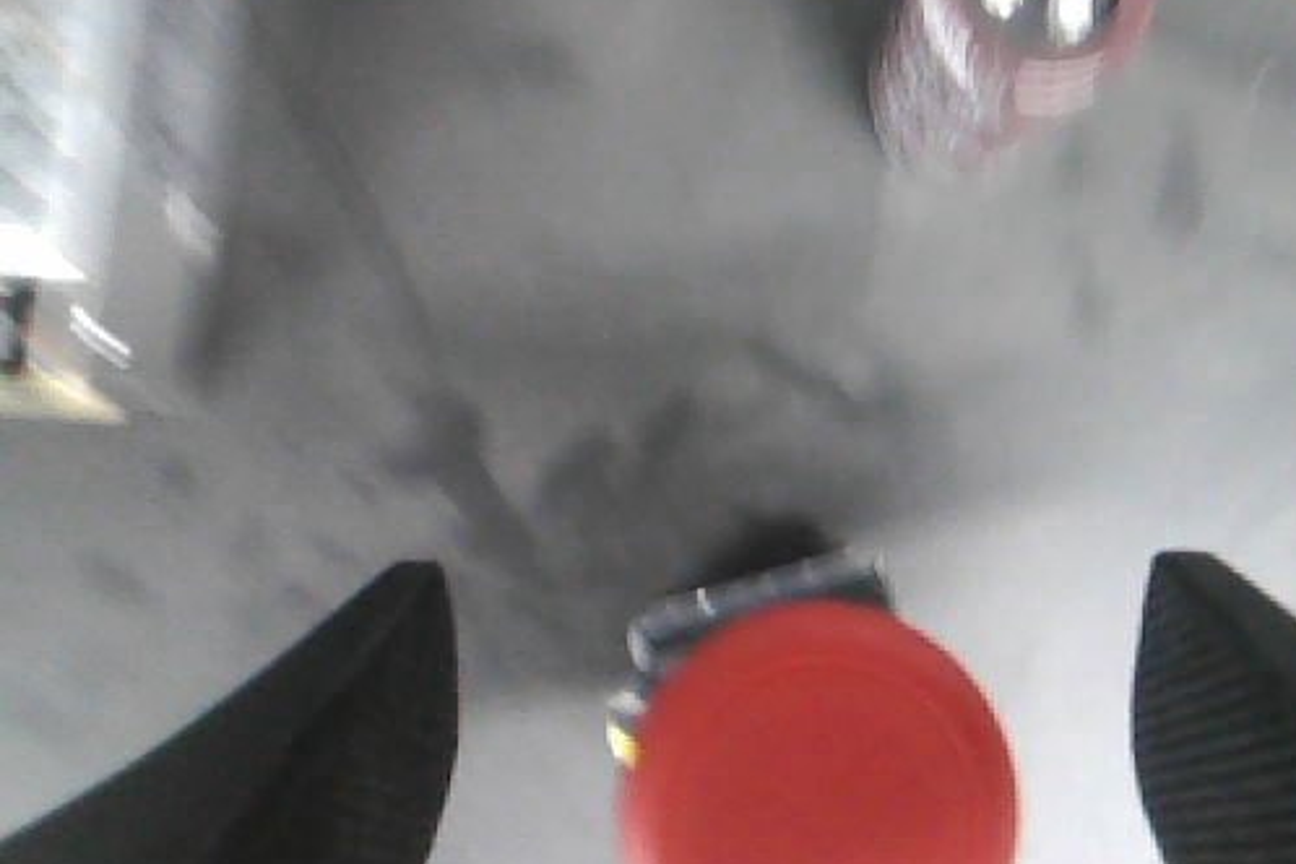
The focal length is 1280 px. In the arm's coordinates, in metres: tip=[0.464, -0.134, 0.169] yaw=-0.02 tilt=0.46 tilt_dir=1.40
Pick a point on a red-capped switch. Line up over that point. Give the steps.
Red-capped switch: at (813, 823)
Spot straight below the gripper: (796, 625)
Gap right in the image ~ 0.002 m
Gap up in the image ~ -0.019 m
Image right, in the arm's axes = (cos(yaw), sin(yaw)) = (cos(-0.02), sin(-0.02)) = (1.000, -0.020)
Image up, in the arm's axes = (-sin(yaw), cos(yaw)) = (0.020, 1.000)
Move = gap right * image right + gap up * image up = 0.002 * (1.000, -0.020) + (-0.019) * (0.020, 1.000) = (0.002, -0.019) m
Goal = tip + move = (0.464, -0.134) + (0.002, -0.019) = (0.466, -0.153) m
Length of the move = sqrt(0.002**2 + (-0.019)**2) = 0.019 m
Lined up before the move (within 0.02 m)? 0.019 < 0.02, so yes
